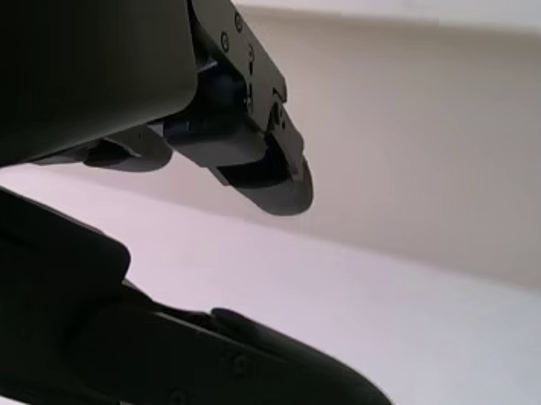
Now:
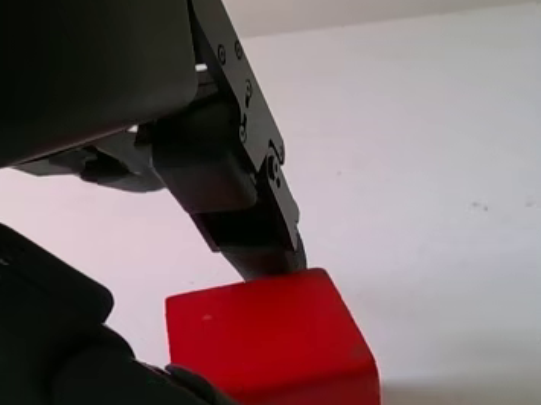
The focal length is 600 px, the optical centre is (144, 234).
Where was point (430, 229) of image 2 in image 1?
out of view
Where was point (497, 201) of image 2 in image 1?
out of view
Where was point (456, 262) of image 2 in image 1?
out of view
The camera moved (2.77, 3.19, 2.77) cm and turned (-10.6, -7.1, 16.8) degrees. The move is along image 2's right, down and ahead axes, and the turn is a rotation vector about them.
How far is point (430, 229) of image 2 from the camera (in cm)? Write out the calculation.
In image 1: out of view, so can't triangulate
Depth by eye ≈ 26.8 cm
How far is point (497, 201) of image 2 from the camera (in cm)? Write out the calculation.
In image 1: out of view, so can't triangulate
Depth by eye ≈ 27.4 cm
